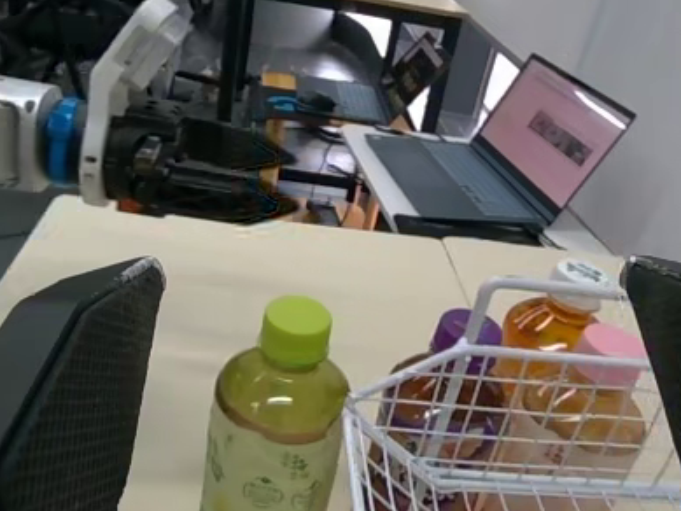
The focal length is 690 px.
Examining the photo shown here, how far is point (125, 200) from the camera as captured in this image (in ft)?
1.220

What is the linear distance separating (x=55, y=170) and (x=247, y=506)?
0.203 meters

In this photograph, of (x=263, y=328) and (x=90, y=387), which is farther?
(x=263, y=328)

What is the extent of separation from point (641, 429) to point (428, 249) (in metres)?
0.391

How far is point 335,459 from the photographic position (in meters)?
0.326

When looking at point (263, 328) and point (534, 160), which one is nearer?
point (263, 328)

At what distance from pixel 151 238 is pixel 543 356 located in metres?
0.474

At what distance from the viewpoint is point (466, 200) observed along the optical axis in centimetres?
111.2

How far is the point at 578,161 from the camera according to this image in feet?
3.631

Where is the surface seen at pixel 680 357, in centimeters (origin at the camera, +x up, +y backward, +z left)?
(-1.4, -9.0, -4.5)

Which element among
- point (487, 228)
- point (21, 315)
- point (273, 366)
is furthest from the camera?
point (487, 228)

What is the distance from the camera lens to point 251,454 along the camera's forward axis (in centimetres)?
31.2

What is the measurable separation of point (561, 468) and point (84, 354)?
30.1cm

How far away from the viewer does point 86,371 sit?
7.3 centimetres

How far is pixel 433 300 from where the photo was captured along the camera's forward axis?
0.629m

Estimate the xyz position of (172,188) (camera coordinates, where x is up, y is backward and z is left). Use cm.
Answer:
(3.5, -36.1, 9.0)

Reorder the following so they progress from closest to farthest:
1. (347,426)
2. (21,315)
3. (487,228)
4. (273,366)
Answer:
(21,315) < (347,426) < (273,366) < (487,228)

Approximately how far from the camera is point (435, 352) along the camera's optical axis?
0.325 meters

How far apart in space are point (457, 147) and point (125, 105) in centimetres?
102.0

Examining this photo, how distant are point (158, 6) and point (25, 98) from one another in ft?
0.284

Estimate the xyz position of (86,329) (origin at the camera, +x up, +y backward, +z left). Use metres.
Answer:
(-0.008, -0.073, 0.027)

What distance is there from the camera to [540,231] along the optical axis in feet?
3.522

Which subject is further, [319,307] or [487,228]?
[487,228]
